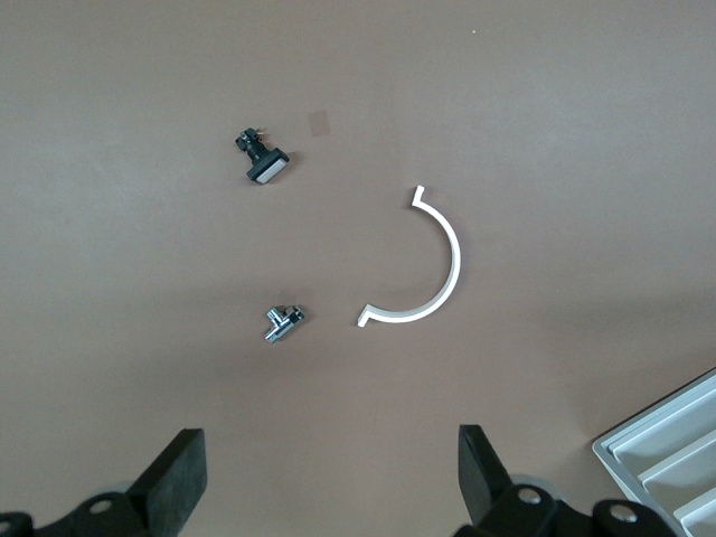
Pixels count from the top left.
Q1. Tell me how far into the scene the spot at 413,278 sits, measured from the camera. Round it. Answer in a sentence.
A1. Seen from the camera, the spot at 413,278 lies at a depth of 56 centimetres.

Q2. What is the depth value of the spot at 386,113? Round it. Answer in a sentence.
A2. From where the picture was taken, the spot at 386,113 is about 53 centimetres away.

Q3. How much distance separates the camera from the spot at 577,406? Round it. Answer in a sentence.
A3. From where the picture was taken, the spot at 577,406 is about 58 centimetres away.

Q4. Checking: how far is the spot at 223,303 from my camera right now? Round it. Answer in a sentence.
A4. In this image, the depth of the spot at 223,303 is roughly 58 centimetres.

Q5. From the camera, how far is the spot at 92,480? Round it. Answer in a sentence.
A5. The photo places the spot at 92,480 at a depth of 63 centimetres.

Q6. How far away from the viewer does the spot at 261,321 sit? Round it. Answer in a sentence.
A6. Measured from the camera, the spot at 261,321 is 58 centimetres away.

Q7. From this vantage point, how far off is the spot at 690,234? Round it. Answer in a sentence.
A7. The camera sees the spot at 690,234 at a depth of 54 centimetres.

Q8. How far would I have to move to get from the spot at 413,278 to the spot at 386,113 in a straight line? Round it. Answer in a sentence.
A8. The actual distance between the spot at 413,278 and the spot at 386,113 is close to 21 centimetres.

